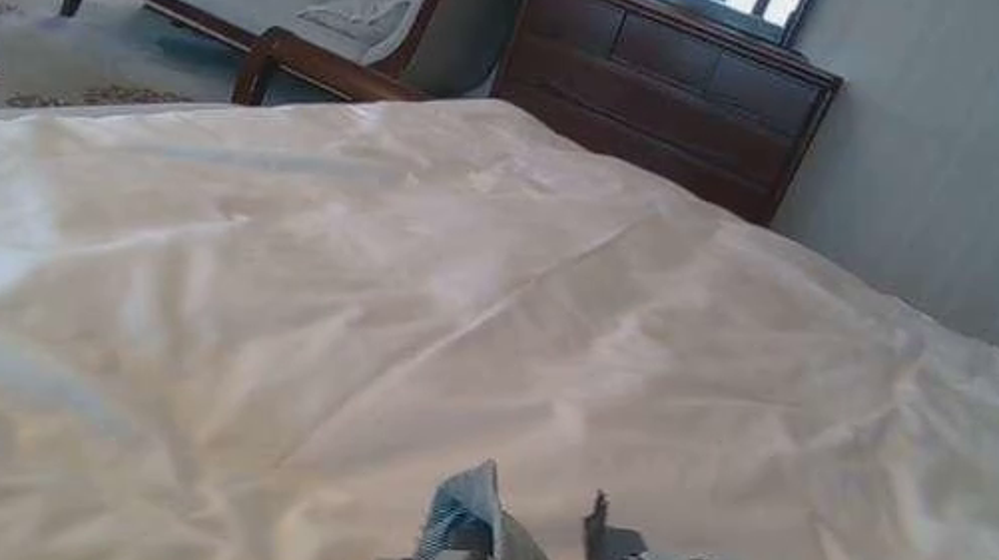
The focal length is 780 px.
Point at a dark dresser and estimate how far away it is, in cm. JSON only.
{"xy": [716, 110], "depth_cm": 264.1}
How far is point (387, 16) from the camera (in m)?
2.788
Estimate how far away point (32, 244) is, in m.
0.495
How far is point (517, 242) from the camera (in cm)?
79.5
